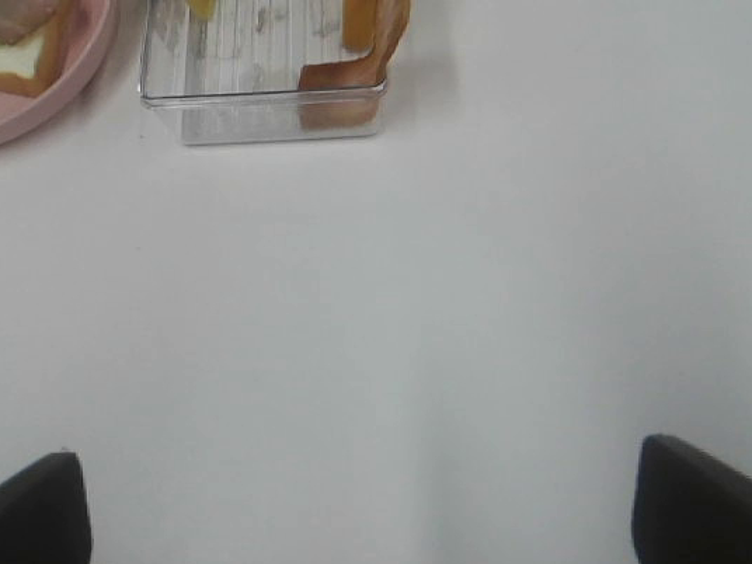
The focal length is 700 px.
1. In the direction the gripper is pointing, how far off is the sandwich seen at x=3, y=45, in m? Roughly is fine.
About 0.35 m.
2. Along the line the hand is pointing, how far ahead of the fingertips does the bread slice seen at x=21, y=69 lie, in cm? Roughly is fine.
About 34 cm.
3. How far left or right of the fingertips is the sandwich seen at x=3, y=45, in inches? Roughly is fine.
8 in to the left.
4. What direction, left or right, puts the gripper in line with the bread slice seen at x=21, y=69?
Left.
